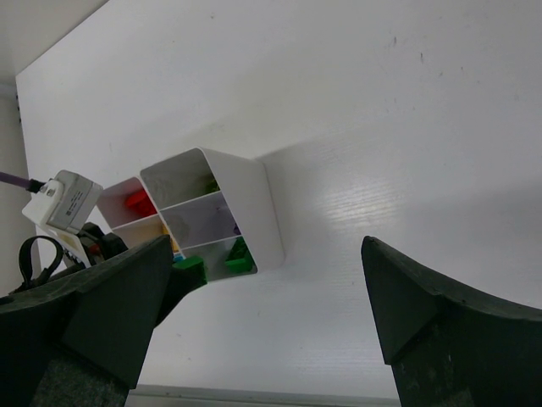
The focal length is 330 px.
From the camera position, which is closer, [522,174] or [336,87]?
[522,174]

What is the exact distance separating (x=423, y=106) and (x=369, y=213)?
132mm

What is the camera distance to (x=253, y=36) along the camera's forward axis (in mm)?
462

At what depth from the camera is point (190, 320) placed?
0.525 meters

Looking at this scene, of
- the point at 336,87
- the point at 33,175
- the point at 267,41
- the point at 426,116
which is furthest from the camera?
the point at 33,175

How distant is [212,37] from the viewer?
1.628 ft

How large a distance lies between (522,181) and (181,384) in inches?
21.72

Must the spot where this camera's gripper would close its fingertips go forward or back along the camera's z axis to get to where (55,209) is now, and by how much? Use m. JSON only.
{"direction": "forward", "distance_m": 0.091}

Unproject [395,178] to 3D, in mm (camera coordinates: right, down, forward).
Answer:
(133, -25, 375)

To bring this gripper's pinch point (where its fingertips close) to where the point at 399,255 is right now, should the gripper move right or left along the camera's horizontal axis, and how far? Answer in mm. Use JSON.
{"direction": "right", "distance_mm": 48}

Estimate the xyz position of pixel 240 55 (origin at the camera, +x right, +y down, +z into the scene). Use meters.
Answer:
(-0.055, -0.208, 0.474)

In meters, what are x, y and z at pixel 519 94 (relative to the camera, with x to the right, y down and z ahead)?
(0.235, -0.103, 0.320)

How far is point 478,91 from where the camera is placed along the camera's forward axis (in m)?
0.336

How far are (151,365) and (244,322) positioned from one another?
0.224 metres

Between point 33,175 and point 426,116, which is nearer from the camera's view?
point 426,116

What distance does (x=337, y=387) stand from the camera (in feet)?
1.348

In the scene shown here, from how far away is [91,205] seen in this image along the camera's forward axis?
265 mm

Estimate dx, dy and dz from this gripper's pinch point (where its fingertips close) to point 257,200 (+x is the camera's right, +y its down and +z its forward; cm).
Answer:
(-2.0, -2.0, 26.5)

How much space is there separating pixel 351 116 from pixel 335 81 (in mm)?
49

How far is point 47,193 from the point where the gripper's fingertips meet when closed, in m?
0.193

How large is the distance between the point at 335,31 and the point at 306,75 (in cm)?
6.1

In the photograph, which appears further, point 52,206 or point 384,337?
point 52,206

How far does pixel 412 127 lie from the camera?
0.366 metres

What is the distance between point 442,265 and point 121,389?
336mm

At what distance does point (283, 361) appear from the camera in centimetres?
44.7

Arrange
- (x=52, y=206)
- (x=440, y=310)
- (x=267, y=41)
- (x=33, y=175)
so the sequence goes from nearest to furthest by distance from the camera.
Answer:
(x=440, y=310) < (x=52, y=206) < (x=267, y=41) < (x=33, y=175)

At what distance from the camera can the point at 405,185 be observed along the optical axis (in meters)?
0.370
